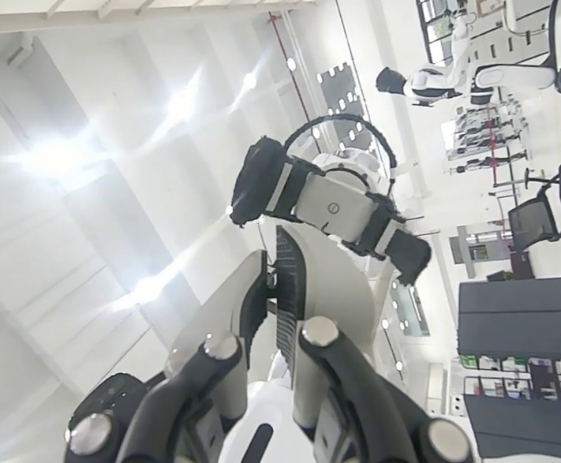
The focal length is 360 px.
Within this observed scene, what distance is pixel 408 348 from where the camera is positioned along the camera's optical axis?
24.429ft

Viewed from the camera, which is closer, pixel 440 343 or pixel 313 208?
pixel 313 208

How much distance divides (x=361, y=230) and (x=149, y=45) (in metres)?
7.881

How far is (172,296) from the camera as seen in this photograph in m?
6.780

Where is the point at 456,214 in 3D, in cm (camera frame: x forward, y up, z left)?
(715.6, 29.9, -349.9)

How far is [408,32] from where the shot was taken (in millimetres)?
7101

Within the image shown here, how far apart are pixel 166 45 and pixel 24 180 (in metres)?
3.706

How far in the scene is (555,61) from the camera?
255.4 cm

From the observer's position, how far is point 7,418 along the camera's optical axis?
4.599m

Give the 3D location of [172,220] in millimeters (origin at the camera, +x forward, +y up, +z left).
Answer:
(6919, 189, 2154)

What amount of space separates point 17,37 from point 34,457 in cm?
656.4

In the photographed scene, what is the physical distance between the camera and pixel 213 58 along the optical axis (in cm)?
760.5

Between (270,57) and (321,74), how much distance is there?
1304mm

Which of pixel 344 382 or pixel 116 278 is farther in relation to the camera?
pixel 116 278

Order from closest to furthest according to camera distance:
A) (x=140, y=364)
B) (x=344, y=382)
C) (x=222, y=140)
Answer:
(x=344, y=382) < (x=140, y=364) < (x=222, y=140)

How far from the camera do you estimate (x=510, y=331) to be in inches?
185.78

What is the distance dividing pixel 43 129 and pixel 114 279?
2.873 metres

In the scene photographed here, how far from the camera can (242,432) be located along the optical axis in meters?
0.481

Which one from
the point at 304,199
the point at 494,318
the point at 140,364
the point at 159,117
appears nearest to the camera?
the point at 304,199

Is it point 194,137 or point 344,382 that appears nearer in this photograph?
point 344,382

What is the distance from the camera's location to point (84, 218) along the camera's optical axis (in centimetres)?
602.6

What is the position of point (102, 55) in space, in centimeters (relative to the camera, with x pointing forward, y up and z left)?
(638.9, 314.8, 323.4)

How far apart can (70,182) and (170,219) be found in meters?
1.815
